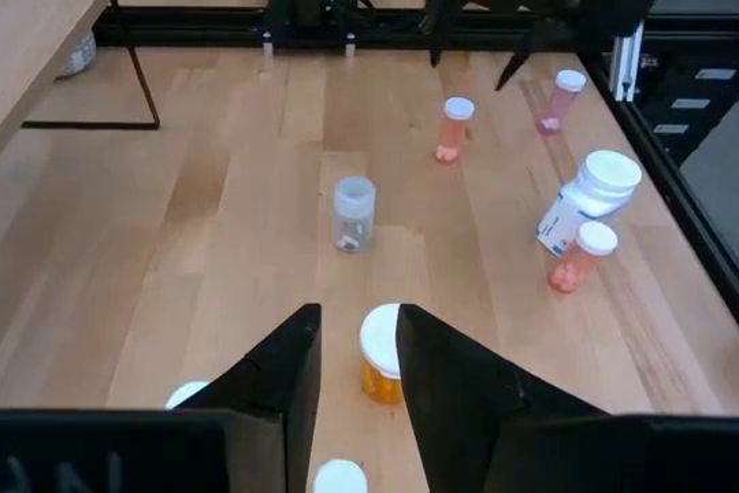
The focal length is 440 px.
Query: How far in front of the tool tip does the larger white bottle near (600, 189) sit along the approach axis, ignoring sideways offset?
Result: 22.5 centimeters
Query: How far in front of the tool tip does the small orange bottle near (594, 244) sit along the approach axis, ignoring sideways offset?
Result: 19.9 centimeters
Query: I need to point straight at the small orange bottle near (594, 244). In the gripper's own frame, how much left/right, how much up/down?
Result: right 18.4 centimeters / down 4.6 centimeters
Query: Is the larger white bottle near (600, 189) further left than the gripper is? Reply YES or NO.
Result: NO
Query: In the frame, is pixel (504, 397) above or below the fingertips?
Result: below
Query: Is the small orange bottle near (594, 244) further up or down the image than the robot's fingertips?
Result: up
